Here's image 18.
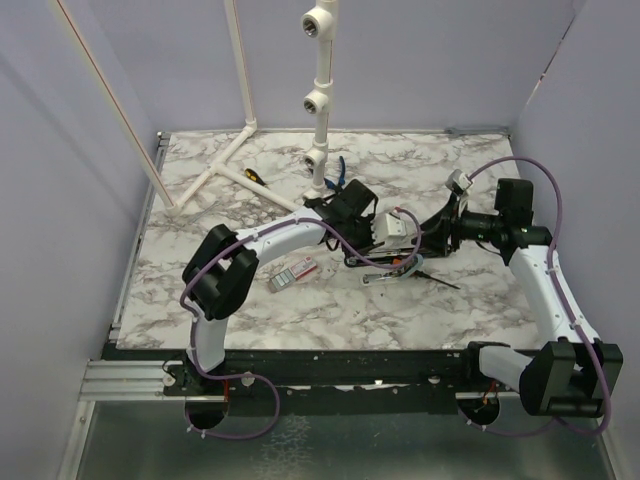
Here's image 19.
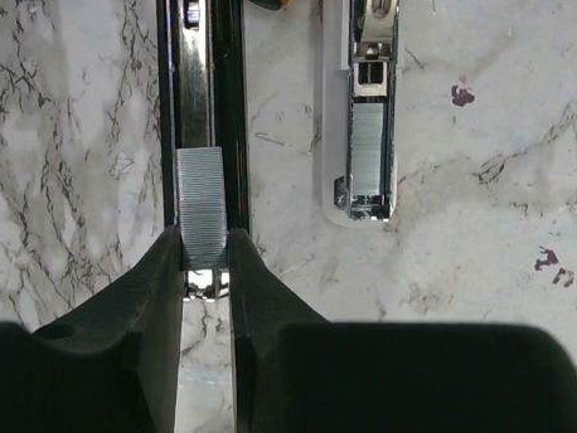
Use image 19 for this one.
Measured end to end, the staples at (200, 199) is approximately 0.033 metres.
